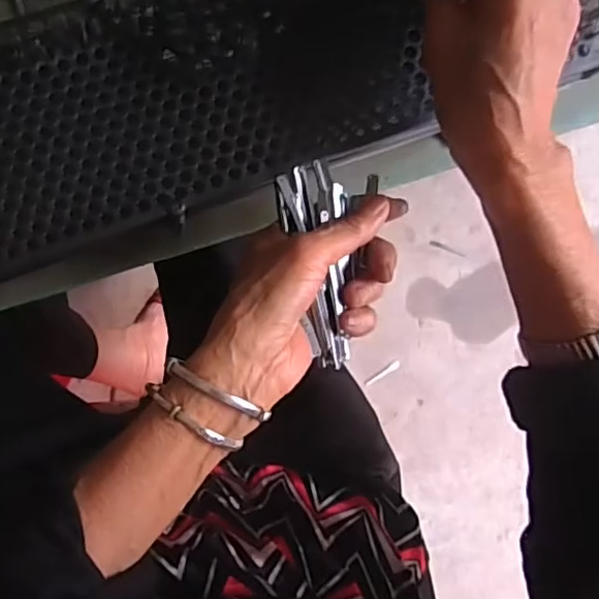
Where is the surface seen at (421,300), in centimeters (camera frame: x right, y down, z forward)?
(20.2, 0.2, 113.3)

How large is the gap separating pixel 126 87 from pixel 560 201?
25.3 cm

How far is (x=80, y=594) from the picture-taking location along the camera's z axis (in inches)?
11.02

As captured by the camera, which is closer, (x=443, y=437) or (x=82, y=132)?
(x=82, y=132)

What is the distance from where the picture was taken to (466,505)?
3.703 ft

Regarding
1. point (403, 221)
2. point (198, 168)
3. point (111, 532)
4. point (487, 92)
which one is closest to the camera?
point (111, 532)

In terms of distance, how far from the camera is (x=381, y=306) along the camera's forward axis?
1086 mm

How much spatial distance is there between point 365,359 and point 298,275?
0.80 metres

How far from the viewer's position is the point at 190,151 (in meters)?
0.36

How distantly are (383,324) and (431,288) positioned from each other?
0.11 metres

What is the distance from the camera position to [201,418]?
0.30 meters

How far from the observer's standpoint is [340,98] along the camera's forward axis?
15.05 inches

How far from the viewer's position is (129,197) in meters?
0.35

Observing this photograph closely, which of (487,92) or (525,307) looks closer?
(487,92)

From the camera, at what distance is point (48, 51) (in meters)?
0.34

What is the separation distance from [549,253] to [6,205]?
30.6 cm

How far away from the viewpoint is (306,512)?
40.5 centimetres

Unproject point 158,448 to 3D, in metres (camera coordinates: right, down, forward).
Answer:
(-0.073, 0.075, 0.294)

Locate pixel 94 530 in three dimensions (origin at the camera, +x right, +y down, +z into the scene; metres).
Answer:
(-0.105, 0.116, 0.287)

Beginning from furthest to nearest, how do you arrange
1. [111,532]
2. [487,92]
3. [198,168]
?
[198,168] → [487,92] → [111,532]

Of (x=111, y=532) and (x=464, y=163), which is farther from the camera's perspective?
(x=464, y=163)

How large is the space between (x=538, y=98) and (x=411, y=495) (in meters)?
0.92

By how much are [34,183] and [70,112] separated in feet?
0.16
